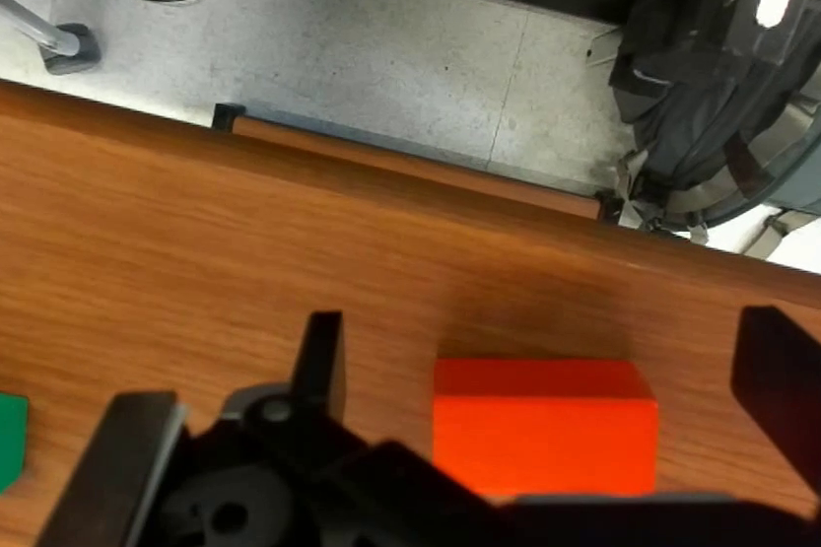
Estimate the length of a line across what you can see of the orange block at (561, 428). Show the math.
Physical size ~ 6.3 cm
Edge pixels: (433, 428), (656, 428)
Size in pixels = 656 - 433 = 223 px
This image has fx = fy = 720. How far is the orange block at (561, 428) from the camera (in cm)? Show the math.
Distance from the camera = focal length * physical size / size in pixels = 720 * 6.3 / 223 = 20.3 cm
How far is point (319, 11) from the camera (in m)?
0.986
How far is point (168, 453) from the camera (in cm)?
10.2
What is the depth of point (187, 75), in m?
1.014
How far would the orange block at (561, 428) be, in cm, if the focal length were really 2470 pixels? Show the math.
Distance from the camera = focal length * physical size / size in pixels = 2470 * 6.3 / 223 = 69.8 cm
